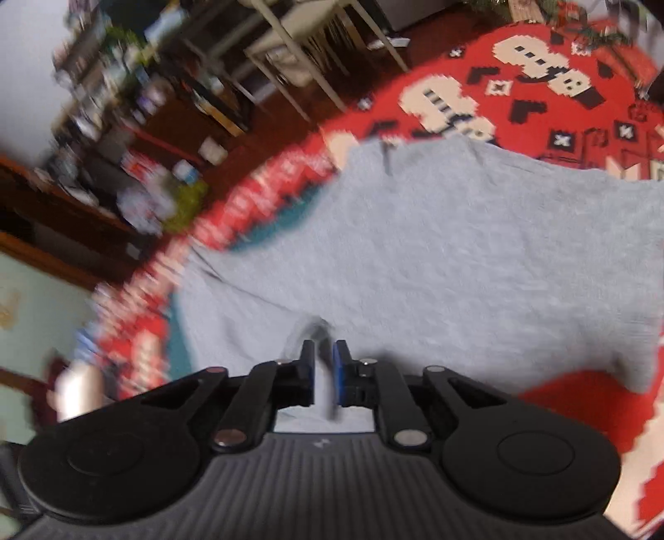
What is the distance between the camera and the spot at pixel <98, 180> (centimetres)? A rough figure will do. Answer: 193 cm
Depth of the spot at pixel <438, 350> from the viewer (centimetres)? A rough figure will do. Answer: 17 cm
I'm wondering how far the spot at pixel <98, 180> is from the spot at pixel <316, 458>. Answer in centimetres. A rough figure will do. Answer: 272 cm
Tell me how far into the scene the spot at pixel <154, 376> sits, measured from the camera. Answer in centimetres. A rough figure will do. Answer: 36 cm
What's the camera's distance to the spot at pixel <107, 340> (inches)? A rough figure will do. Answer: 20 in
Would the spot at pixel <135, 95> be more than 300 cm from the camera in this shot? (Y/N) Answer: N
